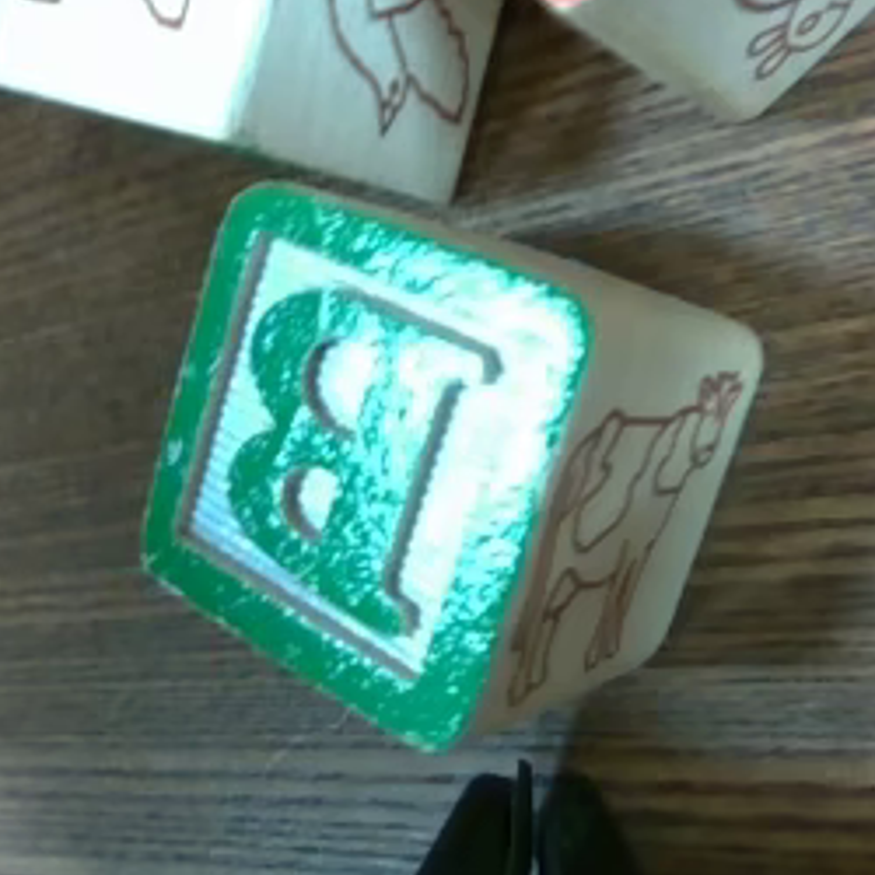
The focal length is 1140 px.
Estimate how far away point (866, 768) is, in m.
0.085
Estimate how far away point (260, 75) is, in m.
0.078
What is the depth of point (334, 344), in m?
0.072
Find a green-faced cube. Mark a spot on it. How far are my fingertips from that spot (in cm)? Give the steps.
Where the fingertips would meet: at (533, 827), depth ≈ 9.5 cm
Green-faced cube: at (463, 411), depth ≈ 6.7 cm
Forward = object depth − fingertip depth = 6.7 − 9.5 = -2.8 cm
Right of the fingertips ≈ -0.4 cm
Down from the fingertips ≈ -3.5 cm
Distance = √(forward² + right² + down²) = √((-2.8)² + (-0.4)² + (-3.5)²) = 4.5 cm
